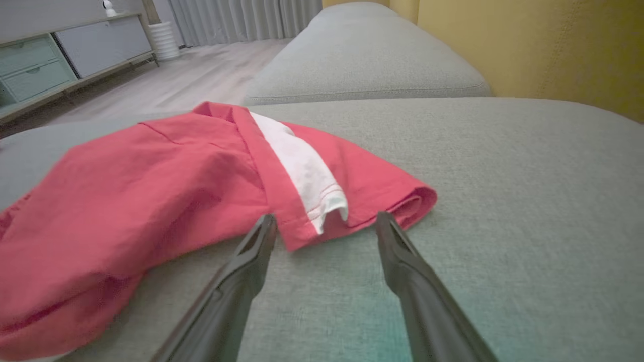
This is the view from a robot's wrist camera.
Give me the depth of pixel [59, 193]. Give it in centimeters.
15.1 cm
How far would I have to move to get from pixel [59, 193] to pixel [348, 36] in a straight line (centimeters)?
83.9 cm
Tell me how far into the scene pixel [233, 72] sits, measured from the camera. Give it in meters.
2.063 m
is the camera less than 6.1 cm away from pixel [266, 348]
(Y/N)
N
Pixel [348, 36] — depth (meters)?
0.768 m
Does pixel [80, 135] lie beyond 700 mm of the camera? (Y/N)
N
